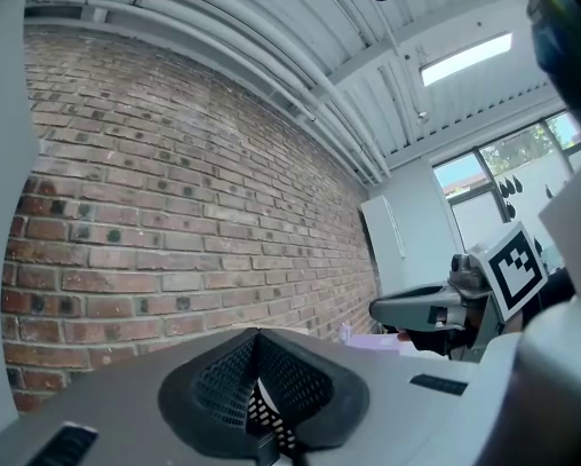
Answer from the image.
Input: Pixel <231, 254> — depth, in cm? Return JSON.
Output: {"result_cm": 56.1}
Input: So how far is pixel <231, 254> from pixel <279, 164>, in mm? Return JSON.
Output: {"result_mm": 677}
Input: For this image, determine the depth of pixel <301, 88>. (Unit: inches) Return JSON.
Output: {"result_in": 45.7}
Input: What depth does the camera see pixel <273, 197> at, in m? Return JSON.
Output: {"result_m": 0.850}
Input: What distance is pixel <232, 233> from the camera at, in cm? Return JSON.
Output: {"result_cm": 59.2}
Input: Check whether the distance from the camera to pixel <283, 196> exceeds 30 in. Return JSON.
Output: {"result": true}
